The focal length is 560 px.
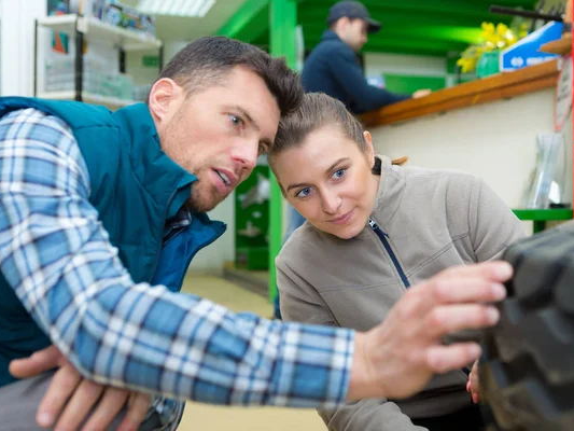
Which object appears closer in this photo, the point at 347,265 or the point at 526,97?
the point at 347,265

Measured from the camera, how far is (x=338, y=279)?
51.4 inches

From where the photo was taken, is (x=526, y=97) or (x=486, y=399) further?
(x=526, y=97)

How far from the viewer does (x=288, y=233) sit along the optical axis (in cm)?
305

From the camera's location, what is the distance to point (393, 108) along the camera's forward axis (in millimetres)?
2972

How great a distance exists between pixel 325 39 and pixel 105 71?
2.07 m

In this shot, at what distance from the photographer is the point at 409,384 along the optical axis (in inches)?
21.7

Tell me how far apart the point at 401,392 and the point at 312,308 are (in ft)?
2.56

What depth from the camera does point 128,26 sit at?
14.7 feet

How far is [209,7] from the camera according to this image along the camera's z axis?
5791 millimetres

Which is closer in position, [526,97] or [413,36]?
[526,97]

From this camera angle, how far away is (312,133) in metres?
1.24

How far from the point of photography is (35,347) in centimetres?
92

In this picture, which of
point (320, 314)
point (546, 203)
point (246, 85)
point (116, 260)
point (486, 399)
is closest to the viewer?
point (486, 399)

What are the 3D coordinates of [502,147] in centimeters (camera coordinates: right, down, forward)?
(92, -29, 239)

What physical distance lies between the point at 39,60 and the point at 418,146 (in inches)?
111

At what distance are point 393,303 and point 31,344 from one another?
748 mm

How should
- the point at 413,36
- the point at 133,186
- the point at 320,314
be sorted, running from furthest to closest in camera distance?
the point at 413,36 → the point at 320,314 → the point at 133,186

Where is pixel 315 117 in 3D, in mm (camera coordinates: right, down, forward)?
(63, -219, 1265)

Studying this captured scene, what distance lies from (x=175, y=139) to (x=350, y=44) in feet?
8.47

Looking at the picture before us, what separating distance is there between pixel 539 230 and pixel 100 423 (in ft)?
6.20

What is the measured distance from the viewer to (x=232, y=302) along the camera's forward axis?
4.53m

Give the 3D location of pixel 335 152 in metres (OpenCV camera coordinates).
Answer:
(0.11, -0.14, 1.23)
